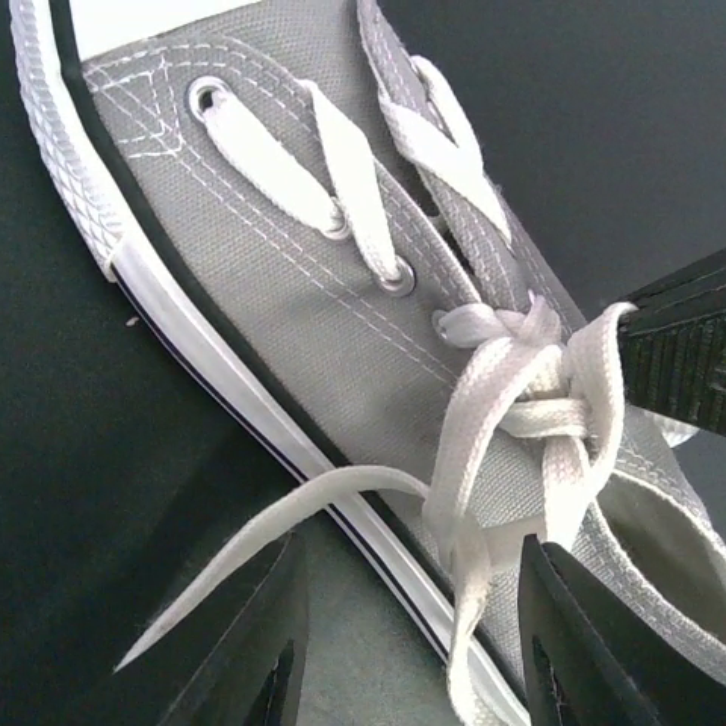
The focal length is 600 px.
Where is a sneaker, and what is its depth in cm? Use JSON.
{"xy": [265, 170], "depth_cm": 11.6}
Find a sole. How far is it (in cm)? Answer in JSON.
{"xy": [86, 185], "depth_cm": 11.7}
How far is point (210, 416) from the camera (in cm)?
14.1
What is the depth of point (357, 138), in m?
0.114
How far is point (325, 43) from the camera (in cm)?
12.4
